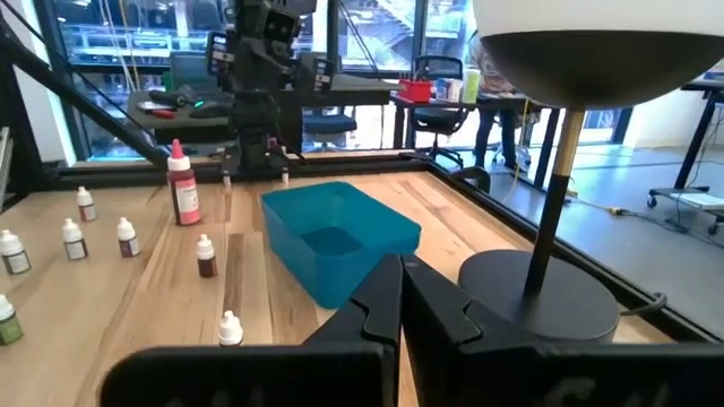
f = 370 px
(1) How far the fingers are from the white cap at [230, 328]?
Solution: Around 22.2 centimetres, I'd say.
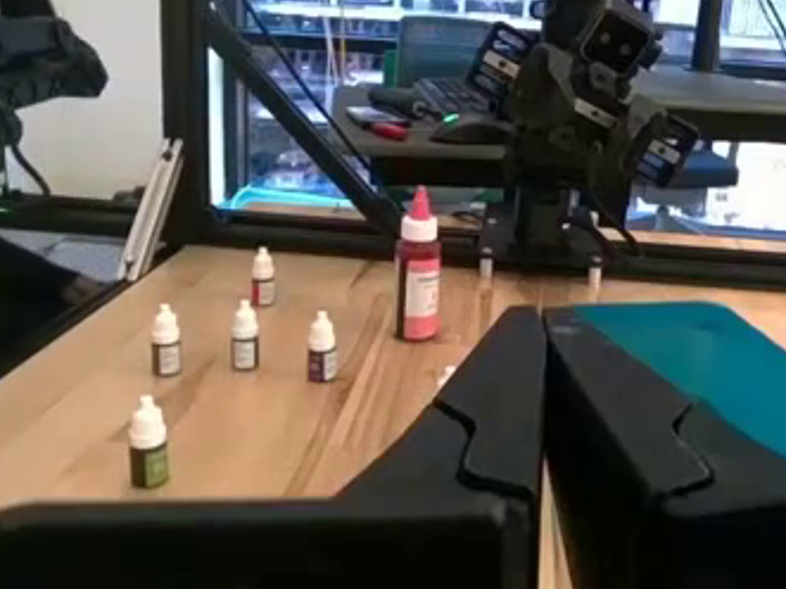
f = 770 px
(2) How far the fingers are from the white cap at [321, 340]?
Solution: Around 43.4 centimetres, I'd say.
